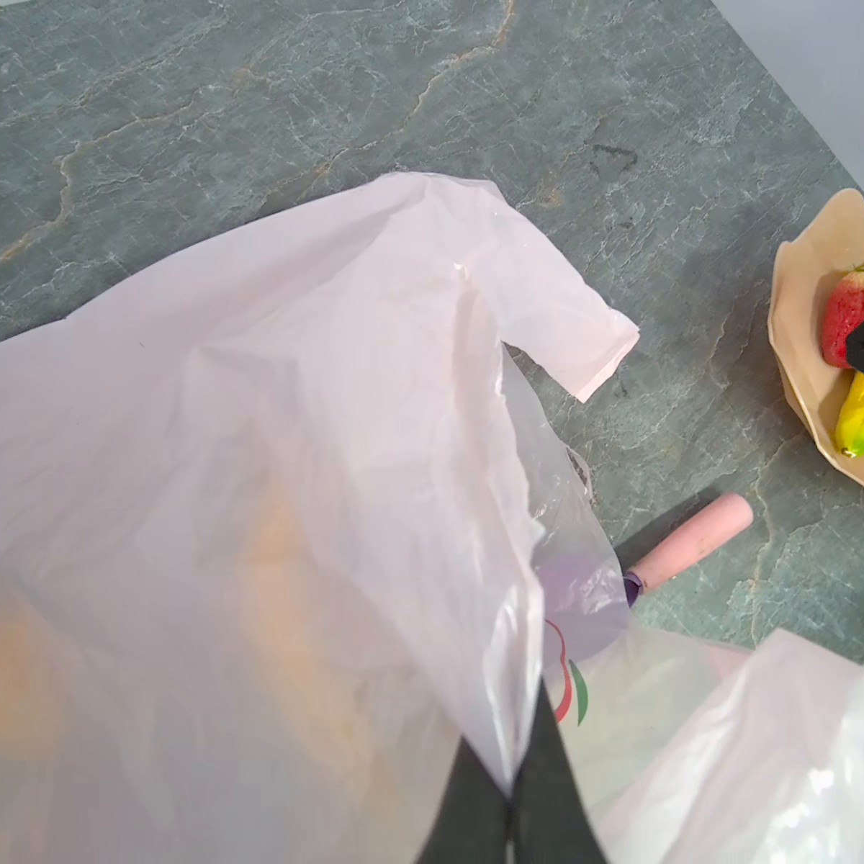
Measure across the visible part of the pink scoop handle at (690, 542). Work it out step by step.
Actual size ≈ 9.1 cm
Edges: (640, 579), (746, 502)
Size in the image = sqrt((746 - 640)^2 + (579 - 502)^2) = 131 px
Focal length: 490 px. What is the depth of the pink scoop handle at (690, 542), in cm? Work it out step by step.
Depth = focal length * actual size / size in the image = 490 * 9.1 / 131 = 34.0 cm
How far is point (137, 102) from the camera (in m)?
0.34
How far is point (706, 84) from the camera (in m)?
0.48
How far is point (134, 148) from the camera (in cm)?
33.3
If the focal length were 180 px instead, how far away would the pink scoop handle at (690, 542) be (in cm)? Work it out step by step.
Depth = focal length * actual size / size in the image = 180 * 9.1 / 131 = 12.5 cm
